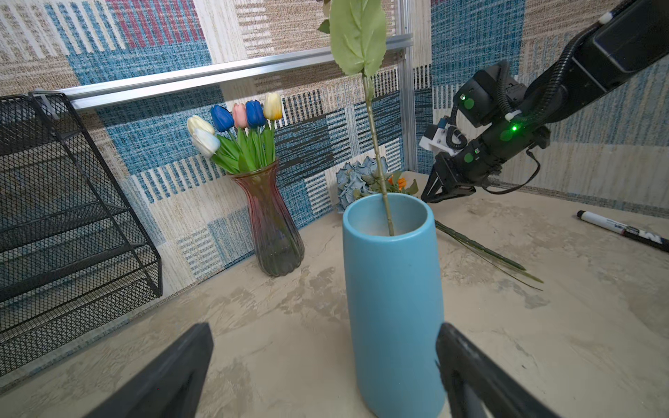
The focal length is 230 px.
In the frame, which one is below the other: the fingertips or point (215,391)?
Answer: Point (215,391)
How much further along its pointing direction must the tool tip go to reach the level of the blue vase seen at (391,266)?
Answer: About 6.7cm
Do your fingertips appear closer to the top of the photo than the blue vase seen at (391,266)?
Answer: No
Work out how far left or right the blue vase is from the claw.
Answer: Right by 4.8cm
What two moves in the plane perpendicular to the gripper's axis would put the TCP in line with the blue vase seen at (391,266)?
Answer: Right by 4.8cm, down by 2.5cm
